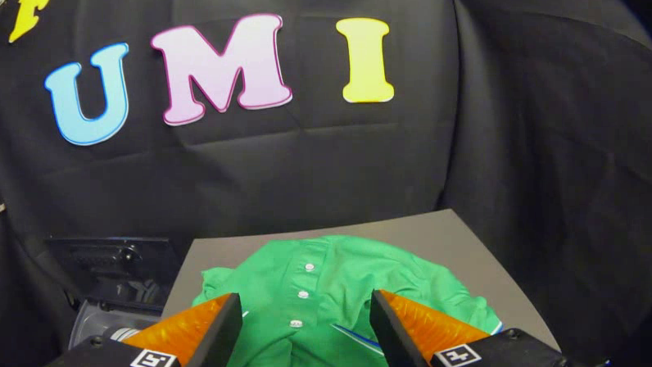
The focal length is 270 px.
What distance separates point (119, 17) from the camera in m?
0.434

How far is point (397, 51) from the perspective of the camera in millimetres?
683

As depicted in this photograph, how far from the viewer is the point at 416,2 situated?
603 millimetres

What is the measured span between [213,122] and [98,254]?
0.486 m

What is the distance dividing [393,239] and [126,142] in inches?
29.26

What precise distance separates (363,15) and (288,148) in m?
0.509

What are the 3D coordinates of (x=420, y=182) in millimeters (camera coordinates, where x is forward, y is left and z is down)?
(910, -336, -5)

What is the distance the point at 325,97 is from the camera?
0.724m

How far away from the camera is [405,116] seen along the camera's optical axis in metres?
0.783

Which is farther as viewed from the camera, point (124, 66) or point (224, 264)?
point (124, 66)

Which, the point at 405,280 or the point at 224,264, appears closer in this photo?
the point at 405,280

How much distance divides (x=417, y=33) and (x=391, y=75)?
7.38 inches

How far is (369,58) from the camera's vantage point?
0.691 m

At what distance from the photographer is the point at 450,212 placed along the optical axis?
38.3 centimetres

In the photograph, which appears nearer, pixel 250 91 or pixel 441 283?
pixel 441 283

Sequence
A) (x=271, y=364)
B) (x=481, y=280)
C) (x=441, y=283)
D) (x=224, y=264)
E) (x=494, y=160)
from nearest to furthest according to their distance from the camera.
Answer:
1. (x=271, y=364)
2. (x=441, y=283)
3. (x=481, y=280)
4. (x=224, y=264)
5. (x=494, y=160)

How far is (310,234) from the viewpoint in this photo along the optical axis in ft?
1.188

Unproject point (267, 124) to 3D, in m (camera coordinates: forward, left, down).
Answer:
(0.714, 0.160, -0.189)

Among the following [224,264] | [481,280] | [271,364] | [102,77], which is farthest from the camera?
[102,77]

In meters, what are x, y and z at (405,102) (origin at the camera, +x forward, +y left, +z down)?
(0.761, -0.244, -0.280)

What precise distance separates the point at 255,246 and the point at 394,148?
2.053 ft

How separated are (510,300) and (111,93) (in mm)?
973

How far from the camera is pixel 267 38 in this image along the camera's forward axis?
609mm
